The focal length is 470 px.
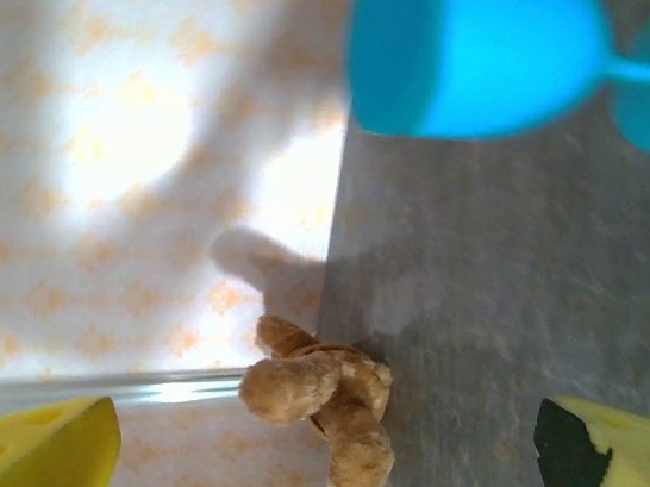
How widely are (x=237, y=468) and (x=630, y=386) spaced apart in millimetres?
505

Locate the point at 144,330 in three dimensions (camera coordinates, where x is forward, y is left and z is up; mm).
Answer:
(699, 273, -132)

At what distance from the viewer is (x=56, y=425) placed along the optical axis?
0.079 metres

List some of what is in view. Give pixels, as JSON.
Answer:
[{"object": "blue glass", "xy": [474, 45]}]

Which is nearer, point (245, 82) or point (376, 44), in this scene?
point (376, 44)

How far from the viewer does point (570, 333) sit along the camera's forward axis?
11.77 inches

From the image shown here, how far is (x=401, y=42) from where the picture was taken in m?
0.180

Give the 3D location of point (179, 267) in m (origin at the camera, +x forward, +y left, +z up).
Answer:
(0.682, 0.214, -0.035)

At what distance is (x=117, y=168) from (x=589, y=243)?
21.74 inches

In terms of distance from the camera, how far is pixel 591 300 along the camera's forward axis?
0.286m

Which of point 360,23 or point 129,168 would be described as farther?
point 129,168

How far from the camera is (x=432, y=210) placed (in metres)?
0.456

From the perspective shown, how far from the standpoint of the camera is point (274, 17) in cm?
60.5

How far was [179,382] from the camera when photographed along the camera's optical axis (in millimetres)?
728

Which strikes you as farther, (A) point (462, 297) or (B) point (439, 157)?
(B) point (439, 157)

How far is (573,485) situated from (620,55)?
0.896 feet

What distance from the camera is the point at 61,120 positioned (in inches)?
22.55

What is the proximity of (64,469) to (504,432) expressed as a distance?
1.132 feet
